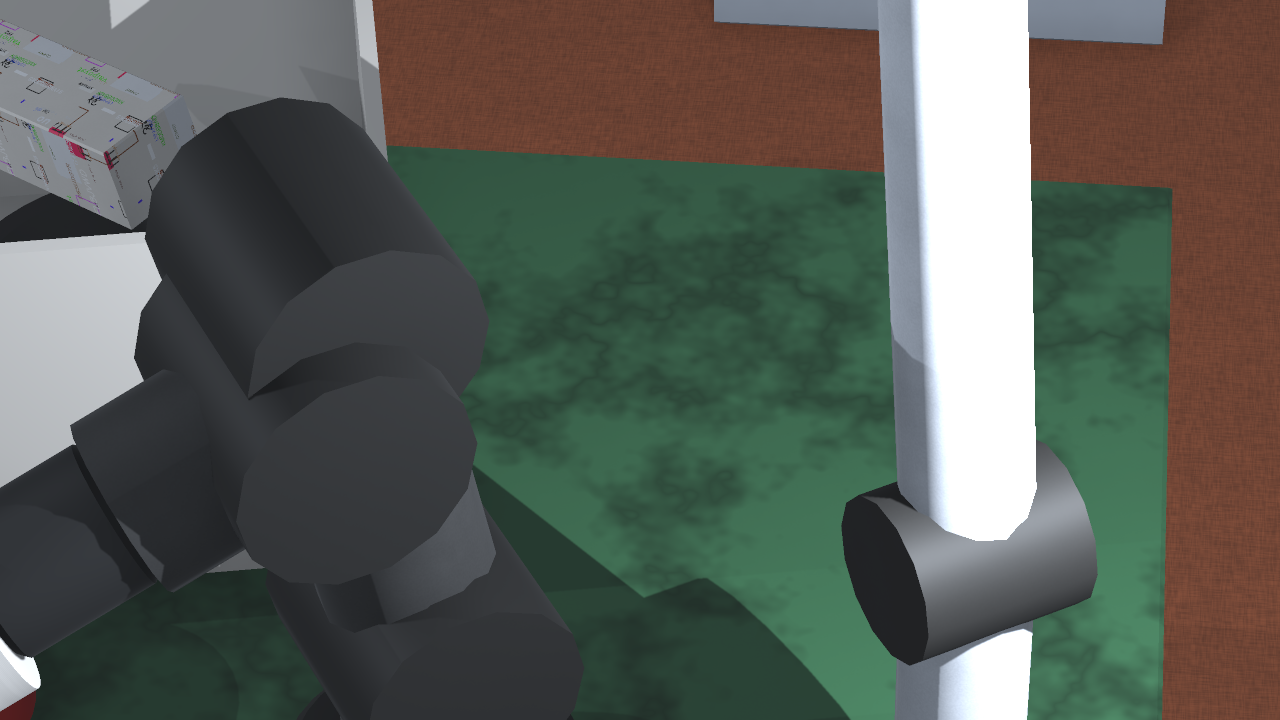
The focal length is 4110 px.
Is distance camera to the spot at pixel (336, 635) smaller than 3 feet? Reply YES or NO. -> NO.
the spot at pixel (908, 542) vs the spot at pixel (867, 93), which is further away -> The spot at pixel (867, 93) is further away.
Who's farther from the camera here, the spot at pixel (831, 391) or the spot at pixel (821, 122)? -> Probably the spot at pixel (821, 122).
